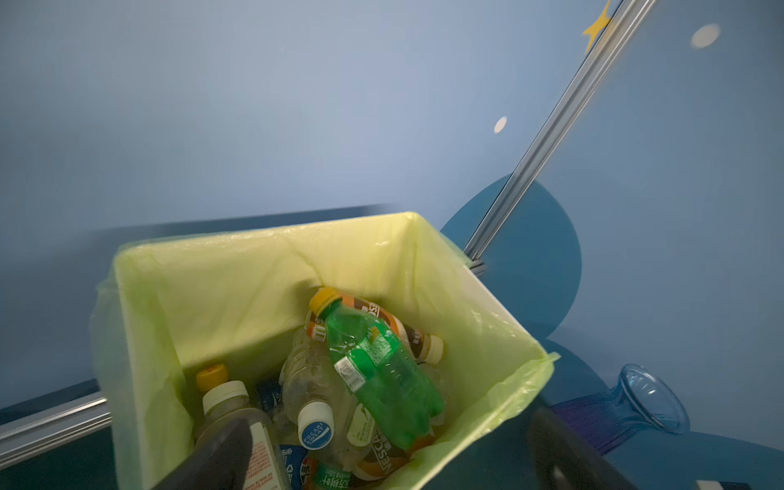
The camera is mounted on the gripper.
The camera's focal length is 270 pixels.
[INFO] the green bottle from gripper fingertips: 16.3cm
